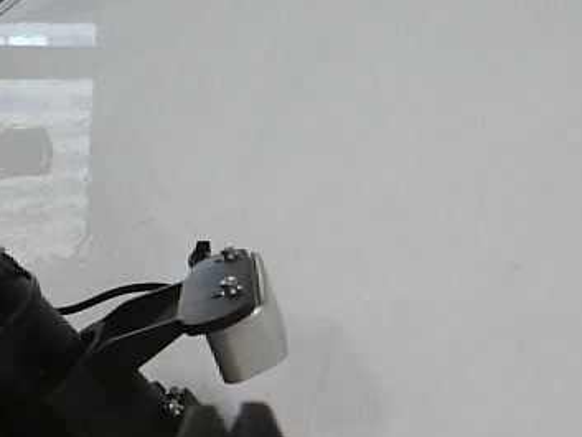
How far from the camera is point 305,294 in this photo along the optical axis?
1.356 feet

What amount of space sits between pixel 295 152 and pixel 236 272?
204 millimetres

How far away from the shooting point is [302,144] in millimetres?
483

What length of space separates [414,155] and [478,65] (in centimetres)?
6.4

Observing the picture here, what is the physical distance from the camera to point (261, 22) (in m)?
0.578

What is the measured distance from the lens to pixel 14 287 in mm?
261

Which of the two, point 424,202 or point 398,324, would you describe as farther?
point 424,202

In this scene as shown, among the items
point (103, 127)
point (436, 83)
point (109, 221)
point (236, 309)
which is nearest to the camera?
point (236, 309)

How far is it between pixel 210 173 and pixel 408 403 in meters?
0.215

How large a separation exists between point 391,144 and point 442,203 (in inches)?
2.20

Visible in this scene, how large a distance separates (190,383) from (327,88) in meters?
0.202

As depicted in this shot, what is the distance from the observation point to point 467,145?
423mm

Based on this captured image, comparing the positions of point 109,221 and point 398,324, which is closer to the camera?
point 398,324

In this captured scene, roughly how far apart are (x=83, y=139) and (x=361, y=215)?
0.268m

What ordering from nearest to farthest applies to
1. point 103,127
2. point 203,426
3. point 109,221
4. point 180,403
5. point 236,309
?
1. point 203,426
2. point 236,309
3. point 180,403
4. point 109,221
5. point 103,127

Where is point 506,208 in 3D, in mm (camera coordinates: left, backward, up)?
(-101, -389, 4)

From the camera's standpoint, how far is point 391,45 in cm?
49.7

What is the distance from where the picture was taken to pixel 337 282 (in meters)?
0.409

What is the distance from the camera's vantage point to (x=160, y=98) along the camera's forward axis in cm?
58.5

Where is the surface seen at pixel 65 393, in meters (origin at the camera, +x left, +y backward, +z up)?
(0.073, -0.255, -0.056)

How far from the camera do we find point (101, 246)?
515 mm

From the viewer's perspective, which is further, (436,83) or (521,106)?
(436,83)

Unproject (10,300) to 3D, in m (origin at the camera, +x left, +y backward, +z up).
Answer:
(0.091, -0.257, -0.027)
